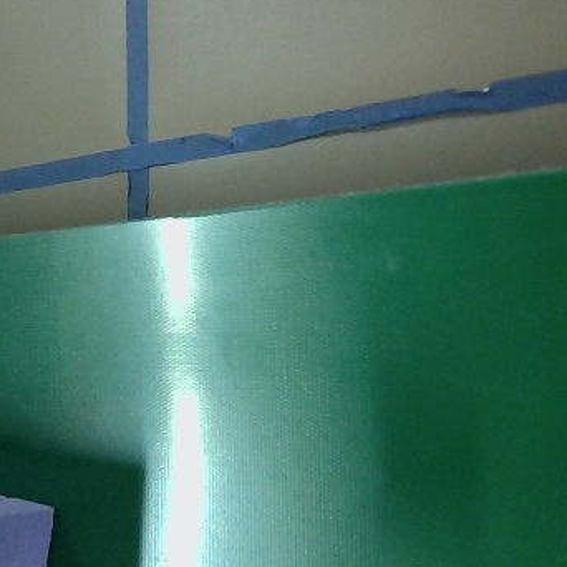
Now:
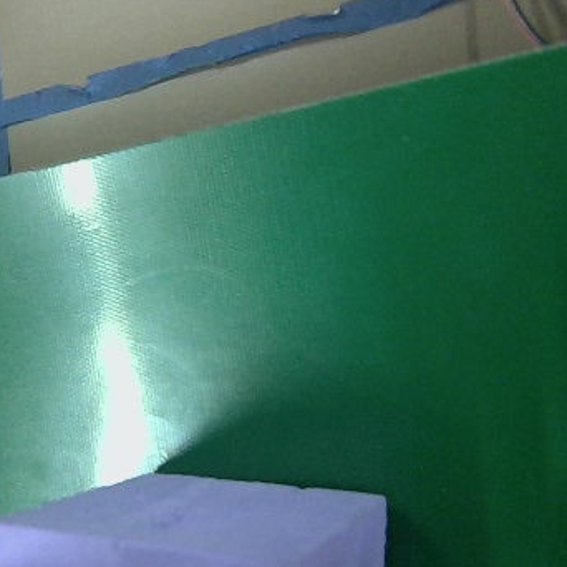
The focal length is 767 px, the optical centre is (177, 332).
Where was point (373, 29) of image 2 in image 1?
[522, 109]
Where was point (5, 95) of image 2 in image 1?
[151, 138]
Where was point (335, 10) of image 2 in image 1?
[485, 88]
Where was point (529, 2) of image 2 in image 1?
out of view
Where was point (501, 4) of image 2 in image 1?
out of view
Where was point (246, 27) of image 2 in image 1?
[394, 96]
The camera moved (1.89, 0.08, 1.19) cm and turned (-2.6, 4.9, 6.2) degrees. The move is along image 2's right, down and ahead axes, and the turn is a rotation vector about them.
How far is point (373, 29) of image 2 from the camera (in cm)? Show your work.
Match in image 1: (522, 109)
Lens distortion: small
Without the rotation = (522, 109) rotated by (2.6, -4.9, -6.2) degrees = (423, 47)
Shift in x = 423 - 373 = 50 px
Pixels from centre = 423 - 177 = 246 px
Depth = (focal length × move right - pixels from centre × move ahead) / shift = (767 × 1.89 - 246 × 1.19) / 50 = (1449.63 - 292.74) / 50 = 1156.89 / 50 = 23.1 cm
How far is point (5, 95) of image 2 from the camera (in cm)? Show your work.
Match in image 1: (151, 138)
Lens distortion: small
Without the rotation = (151, 138) rotated by (2.6, -4.9, -6.2) degrees = (61, 107)
Shift in x = 61 - 5 = 56 px
Pixels from centre = 61 - 177 = -116 px
Depth = (focal length × move right - pixels from centre × move ahead) / shift = (767 × 1.89 - (-116) × 1.19) / 56 = (1449.63 - (-138.04)) / 56 = 1587.67 / 56 = 28.4 cm
